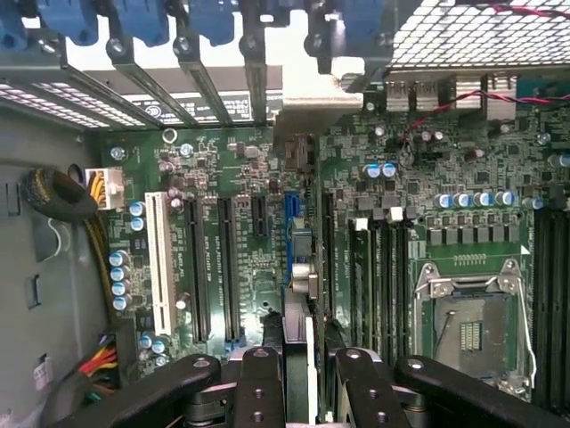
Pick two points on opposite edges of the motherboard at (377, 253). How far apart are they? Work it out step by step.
Physical size ≈ 27.2 cm
Edges: (111, 257), (533, 252)
Apparent size = sqrt((533 - 111)^2 + (257 - 252)^2) = 422 px
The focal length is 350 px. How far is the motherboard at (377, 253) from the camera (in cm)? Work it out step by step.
Depth = focal length * physical size / apparent size = 350 * 27.2 / 422 = 22.6 cm
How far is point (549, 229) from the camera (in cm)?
22.9
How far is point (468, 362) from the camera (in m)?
0.232
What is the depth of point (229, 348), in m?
0.218
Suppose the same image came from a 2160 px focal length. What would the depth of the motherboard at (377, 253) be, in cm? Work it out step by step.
Depth = focal length * physical size / apparent size = 2160 * 27.2 / 422 = 139.2 cm
